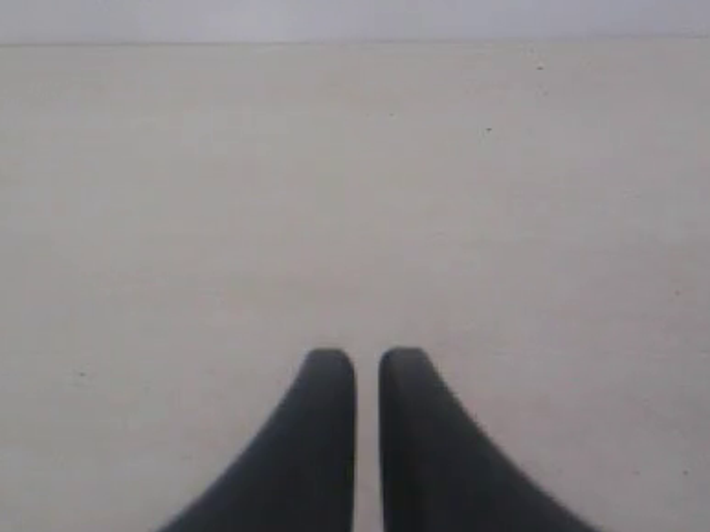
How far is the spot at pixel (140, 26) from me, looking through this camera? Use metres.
0.662
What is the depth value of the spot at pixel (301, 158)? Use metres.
0.529
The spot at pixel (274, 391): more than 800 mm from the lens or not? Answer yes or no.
no
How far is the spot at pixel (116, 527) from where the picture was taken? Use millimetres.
325
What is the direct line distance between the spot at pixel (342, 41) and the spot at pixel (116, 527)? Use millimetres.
426
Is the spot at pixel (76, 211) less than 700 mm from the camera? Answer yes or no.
yes
